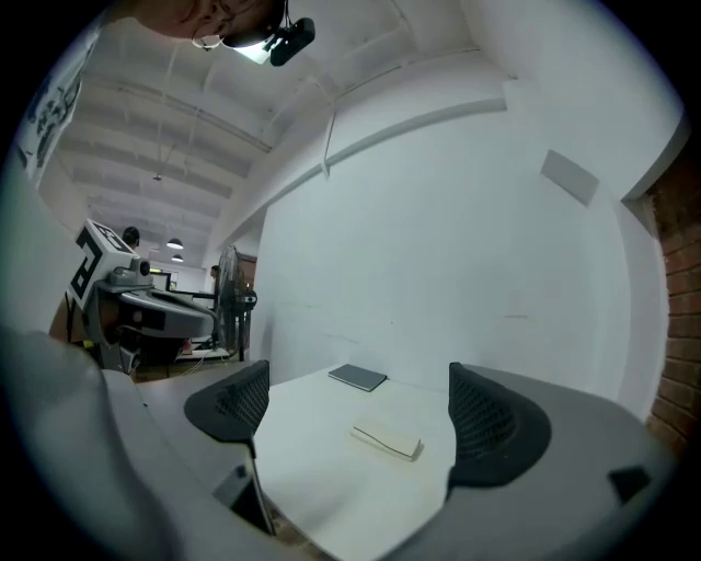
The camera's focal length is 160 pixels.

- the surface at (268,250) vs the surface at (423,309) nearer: The surface at (423,309).
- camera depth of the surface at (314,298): 41.8 in.
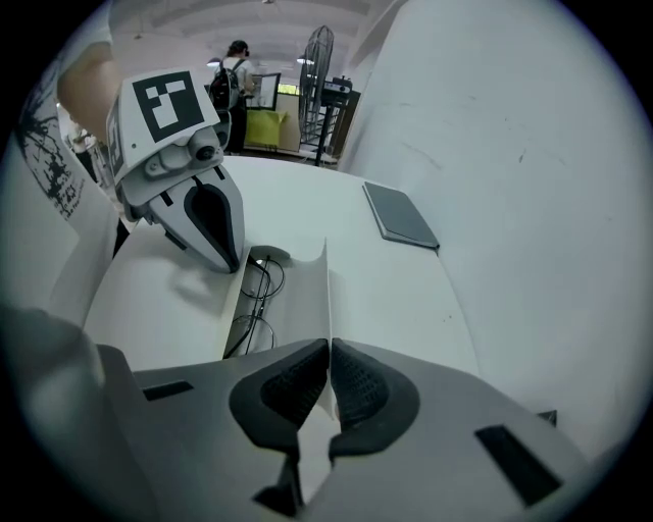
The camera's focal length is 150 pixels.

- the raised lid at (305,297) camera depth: 7.1 in.
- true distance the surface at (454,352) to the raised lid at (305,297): 9.5 in.
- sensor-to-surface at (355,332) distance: 6.7 in.
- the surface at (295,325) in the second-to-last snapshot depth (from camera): 45.6 in.
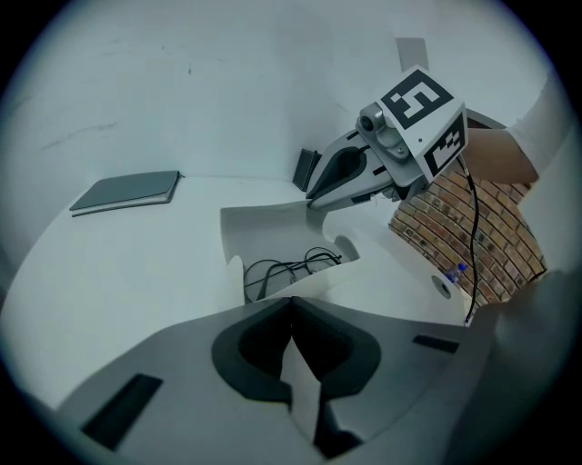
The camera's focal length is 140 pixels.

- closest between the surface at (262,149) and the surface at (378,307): The surface at (378,307).
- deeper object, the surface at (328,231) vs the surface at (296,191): The surface at (296,191).
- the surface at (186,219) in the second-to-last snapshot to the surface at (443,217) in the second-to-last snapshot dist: 17.7 in.
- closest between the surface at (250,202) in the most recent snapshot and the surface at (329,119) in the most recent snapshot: The surface at (250,202) in the most recent snapshot.
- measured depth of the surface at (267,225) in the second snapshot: 9.3 in.
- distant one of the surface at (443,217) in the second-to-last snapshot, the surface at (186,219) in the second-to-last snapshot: The surface at (443,217) in the second-to-last snapshot.
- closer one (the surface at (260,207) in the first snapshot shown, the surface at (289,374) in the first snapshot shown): The surface at (289,374) in the first snapshot shown.
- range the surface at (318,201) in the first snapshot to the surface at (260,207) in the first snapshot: 47.5 in.
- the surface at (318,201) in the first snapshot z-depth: 47.8 in.
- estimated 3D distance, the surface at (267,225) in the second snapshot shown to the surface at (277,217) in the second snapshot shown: 1.0 in.
